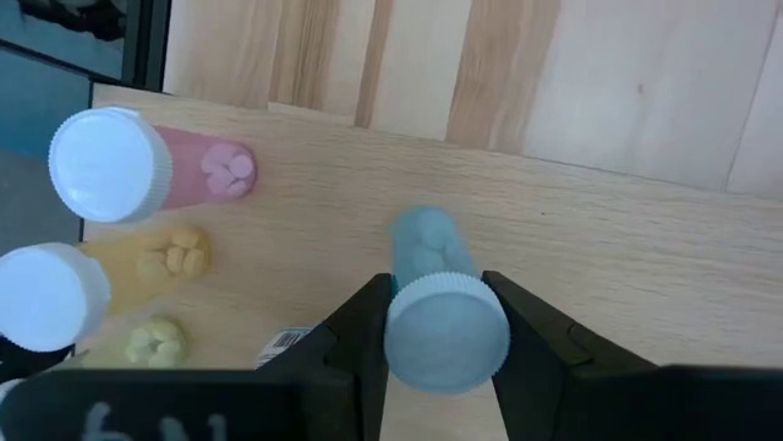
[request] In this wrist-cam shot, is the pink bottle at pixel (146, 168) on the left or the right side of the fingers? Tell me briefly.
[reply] To line up with the pink bottle at pixel (146, 168), the gripper must shift left.
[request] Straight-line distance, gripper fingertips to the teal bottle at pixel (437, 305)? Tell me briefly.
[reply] The distance separating the teal bottle at pixel (437, 305) from the fingertips is 3.1cm.
